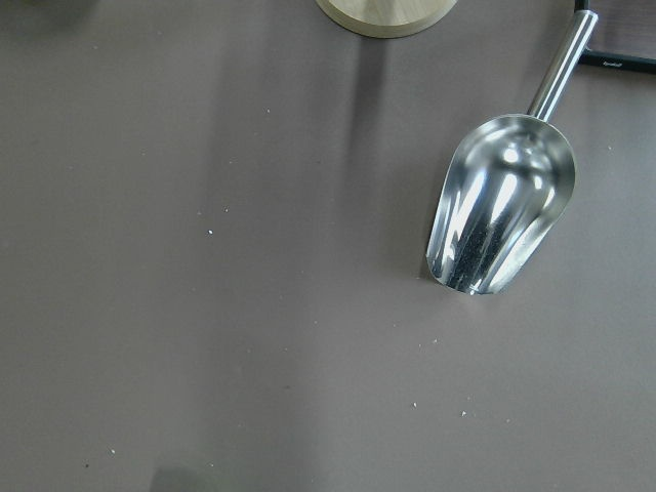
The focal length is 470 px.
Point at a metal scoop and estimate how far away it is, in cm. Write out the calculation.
Pixel: (508, 185)
Opposite edges: (484, 123), (572, 188)
Size in pixels = sqrt((572 - 484)^2 + (188 - 123)^2) = 109 px
Real size ≈ 8.6 cm
Distance from the camera = focal length * real size / size in pixels = 470 * 8.6 / 109 = 37.1 cm
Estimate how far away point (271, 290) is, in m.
0.41
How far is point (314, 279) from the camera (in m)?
0.41
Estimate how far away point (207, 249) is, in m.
0.41
